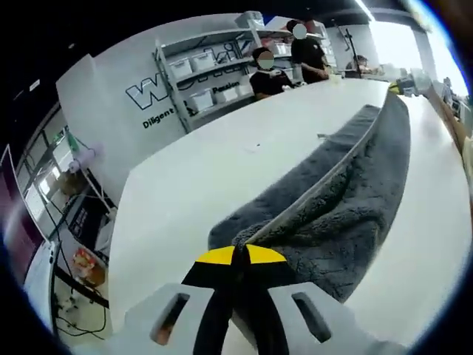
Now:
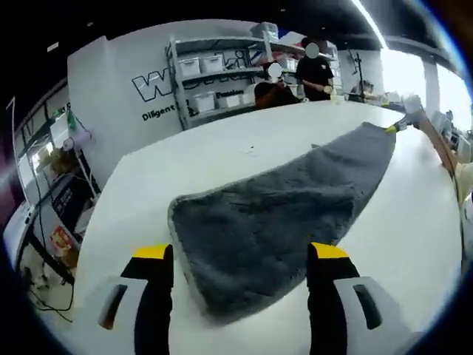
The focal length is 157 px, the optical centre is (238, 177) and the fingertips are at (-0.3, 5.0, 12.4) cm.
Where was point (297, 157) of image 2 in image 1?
[309, 156]
